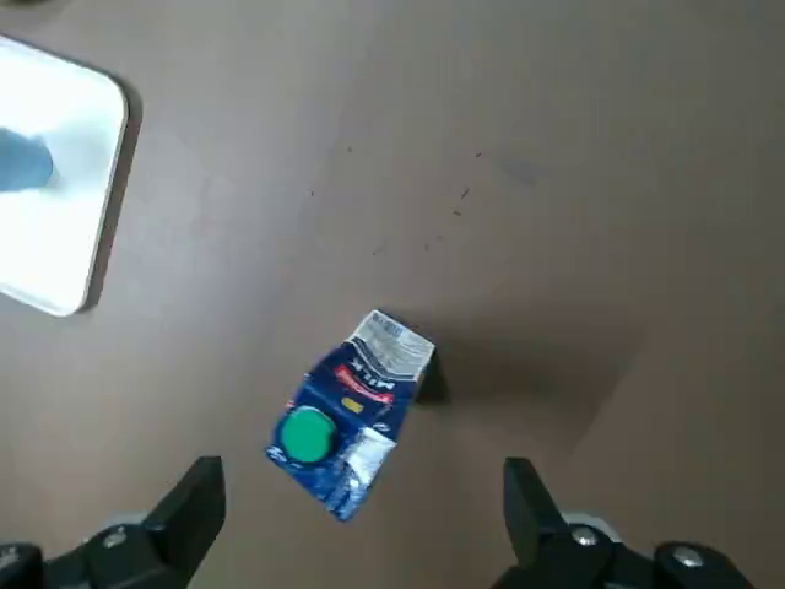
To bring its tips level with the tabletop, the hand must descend 31.6 centimeters.
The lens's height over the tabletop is 45.8 centimeters.
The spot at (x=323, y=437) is 19.2 centimeters above the tabletop.
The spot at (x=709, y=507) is 0.0 centimeters above the tabletop.
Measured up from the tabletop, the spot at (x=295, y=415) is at 19.0 centimeters.
